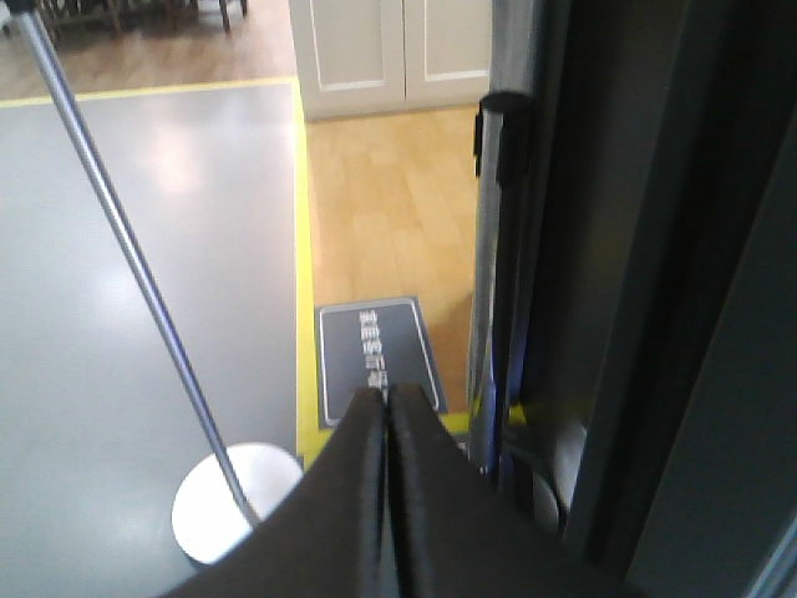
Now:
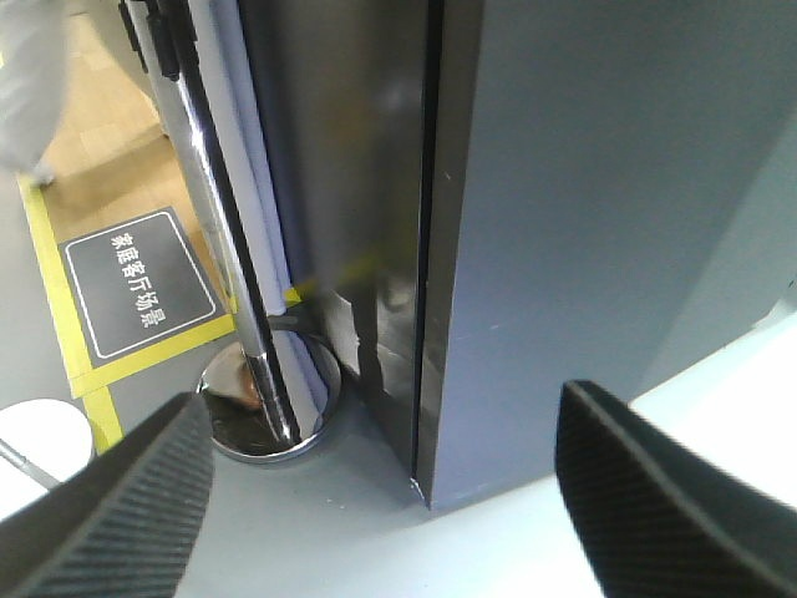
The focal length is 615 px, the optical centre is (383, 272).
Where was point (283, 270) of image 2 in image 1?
[516, 385]
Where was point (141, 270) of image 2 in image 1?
[378, 349]
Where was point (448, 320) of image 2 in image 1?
hidden
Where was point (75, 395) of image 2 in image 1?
[298, 450]
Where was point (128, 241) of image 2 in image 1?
[373, 320]
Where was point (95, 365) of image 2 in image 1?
[320, 427]
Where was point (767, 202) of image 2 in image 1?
out of view
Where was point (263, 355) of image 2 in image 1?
[486, 468]
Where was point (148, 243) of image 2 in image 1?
[390, 326]
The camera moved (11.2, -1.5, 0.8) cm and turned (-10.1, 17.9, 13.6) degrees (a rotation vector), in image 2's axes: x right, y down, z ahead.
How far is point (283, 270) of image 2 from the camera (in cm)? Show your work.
Match in image 1: (516, 385)
Lens distortion: small
Corrected for the turn = (516, 385) rotated by (10.1, -17.9, -13.6) degrees = (332, 264)
Shift in x = 332 - 283 = 49 px
Pixels from centre = 332 - 383 = -51 px
Depth = (focal length * move right - pixels from centre * move ahead) / shift = (615 * 11.2 - (-51) * 0.8) / 49 = (6888 - (-40.8)) / 49 = 6928.8 / 49 = 141.4 cm
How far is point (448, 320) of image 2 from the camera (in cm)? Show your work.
Match in image 1: hidden, so can't triangulate
Depth ≈ 70.4 cm
